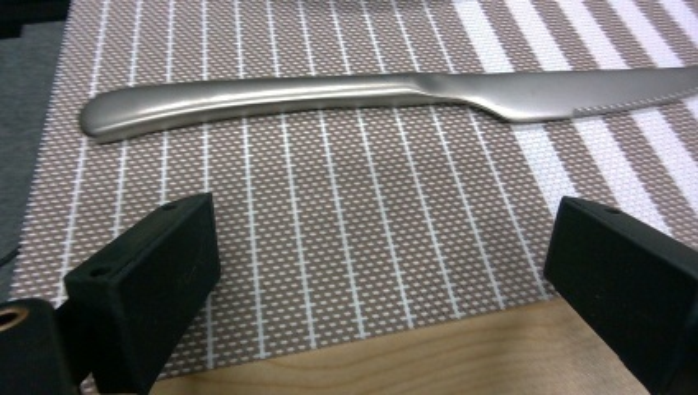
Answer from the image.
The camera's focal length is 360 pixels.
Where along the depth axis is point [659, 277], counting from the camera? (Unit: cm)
Approximately 6.1 cm.
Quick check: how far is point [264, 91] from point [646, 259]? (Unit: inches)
roughly 4.3 in
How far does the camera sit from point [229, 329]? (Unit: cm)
Close to 9.3 cm.
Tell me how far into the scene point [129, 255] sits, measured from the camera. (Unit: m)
Its depth is about 0.062 m.
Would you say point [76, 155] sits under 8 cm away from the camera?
no
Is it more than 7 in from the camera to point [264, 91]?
no
